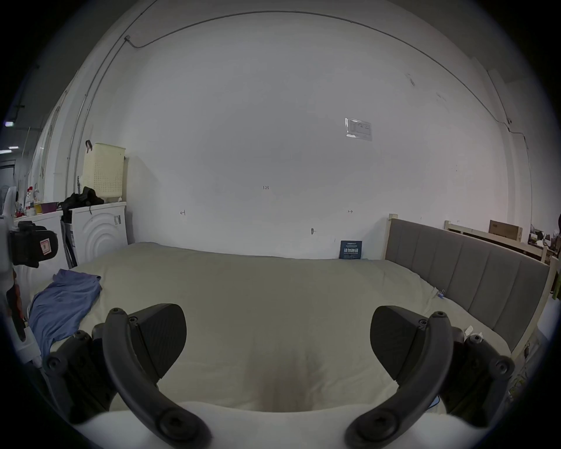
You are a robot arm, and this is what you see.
Input: From the camera, how far is the spot at pixel (310,350)? (Unit: centimeters) Answer in a sentence.
Output: The spot at pixel (310,350) sits about 36.0 cm away.
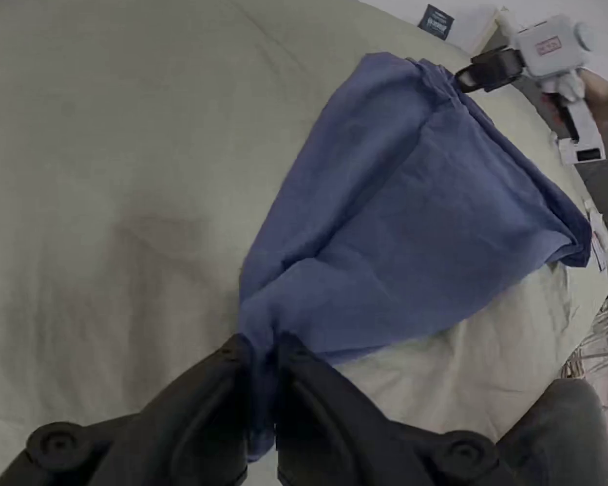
Input: From the camera, how far is the spot at pixel (277,114)? (Unit: centimeters) Answer in a sentence.
Output: The spot at pixel (277,114) sits about 20.2 cm away.
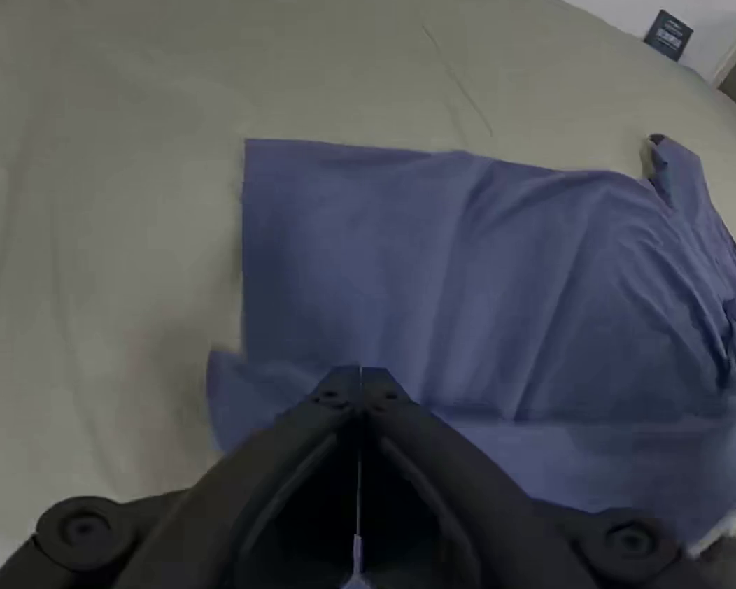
Input: From the camera, how far is the spot at pixel (146,410)? (Unit: centimeters) Answer in a sentence.
Output: The spot at pixel (146,410) sits about 18.6 cm away.
